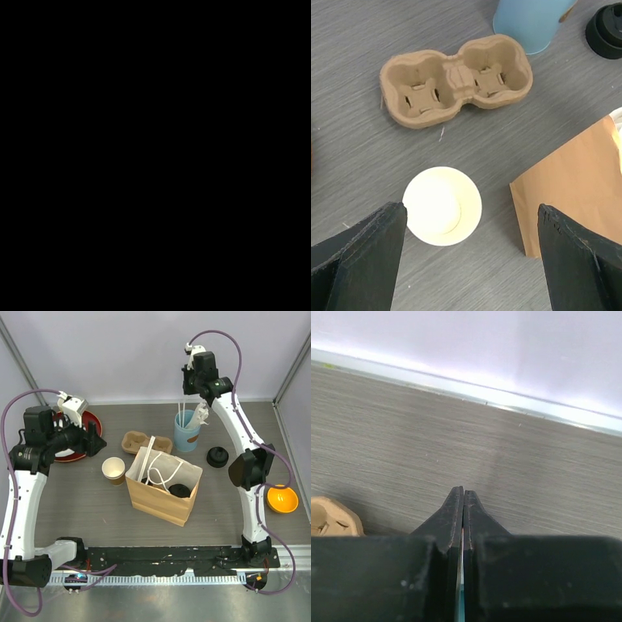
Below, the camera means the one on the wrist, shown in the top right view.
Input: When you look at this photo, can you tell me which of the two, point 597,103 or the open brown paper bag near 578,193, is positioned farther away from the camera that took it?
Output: point 597,103
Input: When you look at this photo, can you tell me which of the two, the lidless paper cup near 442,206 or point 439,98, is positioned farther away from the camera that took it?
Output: point 439,98
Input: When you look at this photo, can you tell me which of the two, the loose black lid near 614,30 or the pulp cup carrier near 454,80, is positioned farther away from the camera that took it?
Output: the loose black lid
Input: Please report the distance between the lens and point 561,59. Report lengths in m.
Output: 0.547 m
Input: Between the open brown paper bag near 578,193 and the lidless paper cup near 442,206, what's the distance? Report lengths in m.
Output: 0.156 m
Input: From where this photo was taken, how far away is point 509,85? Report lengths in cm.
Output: 49.7 cm
